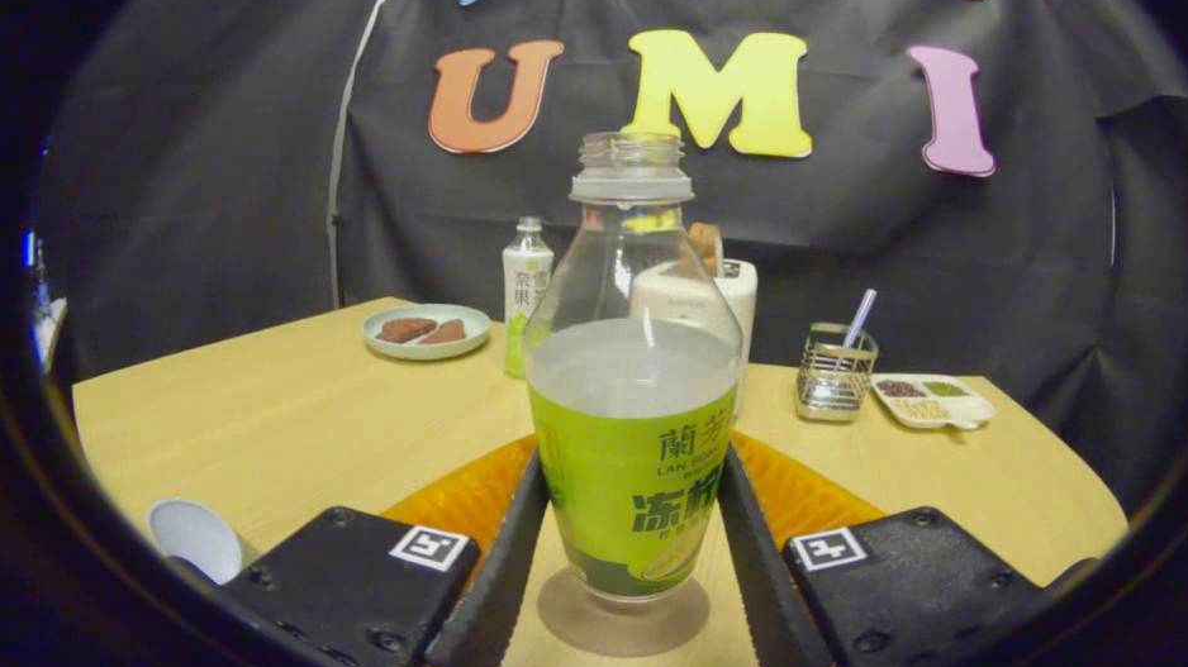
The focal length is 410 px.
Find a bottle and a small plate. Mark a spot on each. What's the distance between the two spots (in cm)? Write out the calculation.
Bottle: pixel (635, 366), depth ≈ 9.7 cm
Small plate: pixel (404, 351), depth ≈ 47.6 cm
Difference across the image ≈ 32.7 cm
Depth difference = 47.6 − 9.7 = 37.9 cm
Straight-line distance = √(difference across the image² + depth difference²) = √(32.7² + 37.9²) = 50.1 cm
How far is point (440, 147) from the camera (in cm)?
74.1
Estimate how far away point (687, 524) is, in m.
0.110
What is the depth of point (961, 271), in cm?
53.2
